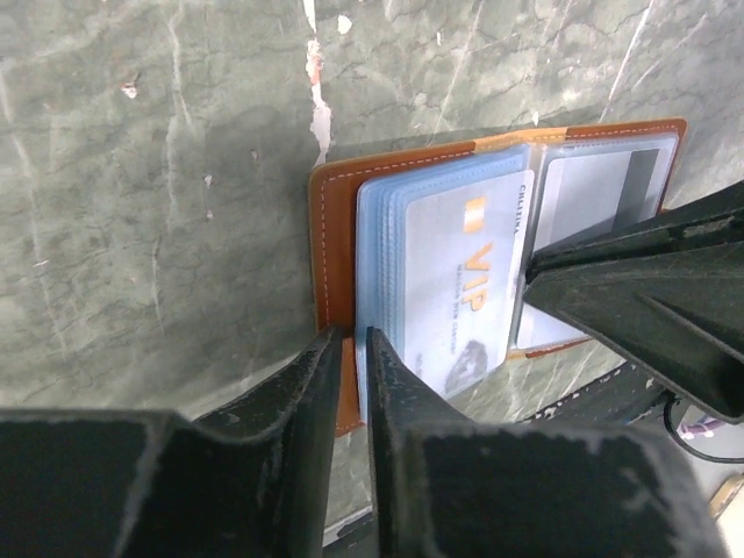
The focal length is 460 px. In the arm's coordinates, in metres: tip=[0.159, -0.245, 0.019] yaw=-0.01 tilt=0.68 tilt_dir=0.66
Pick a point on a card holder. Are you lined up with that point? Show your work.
Card holder: pixel (337, 183)
Going straight down, the gripper lands at: (367, 333)
Gap right in the image ≈ -0.010 m
Gap up in the image ≈ 0.053 m
Image right, in the arm's axes = (cos(yaw), sin(yaw)) = (cos(-0.01), sin(-0.01)) = (1.000, -0.010)
Image up, in the arm's axes = (-sin(yaw), cos(yaw)) = (0.010, 1.000)
Move = gap right · image right + gap up · image up = -0.010 · (1.000, -0.010) + 0.053 · (0.010, 1.000) = (-0.009, 0.053) m
New position = tip + move = (0.159, -0.245) + (-0.009, 0.053) = (0.150, -0.192) m
Distance to move = √((-0.009)² + 0.053²) = 0.054 m
Lined up (within 0.02 m)? 0.054 ≥ 0.02, so no
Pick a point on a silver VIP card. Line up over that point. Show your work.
Silver VIP card: pixel (463, 231)
Going straight down, the gripper lands at: (367, 333)
Gap right in the image ≈ 0.031 m
Gap up in the image ≈ 0.032 m
Image right, in the arm's axes = (cos(yaw), sin(yaw)) = (cos(-0.01), sin(-0.01)) = (1.000, -0.010)
Image up, in the arm's axes = (-sin(yaw), cos(yaw)) = (0.010, 1.000)
Move = gap right · image right + gap up · image up = 0.031 · (1.000, -0.010) + 0.032 · (0.010, 1.000) = (0.031, 0.032) m
New position = tip + move = (0.159, -0.245) + (0.031, 0.032) = (0.190, -0.213) m
Distance to move = √(0.031² + 0.032²) = 0.045 m
Lined up already (within 0.02 m)? 0.045 ≥ 0.02, so no
